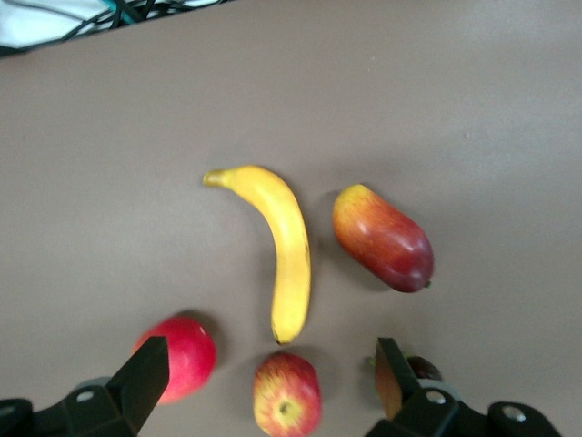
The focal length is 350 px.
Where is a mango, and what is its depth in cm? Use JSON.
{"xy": [382, 238], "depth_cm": 32.2}
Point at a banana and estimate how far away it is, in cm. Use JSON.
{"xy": [282, 237], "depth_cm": 33.6}
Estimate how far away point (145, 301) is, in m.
0.378
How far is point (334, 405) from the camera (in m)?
0.389
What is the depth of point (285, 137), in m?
0.369
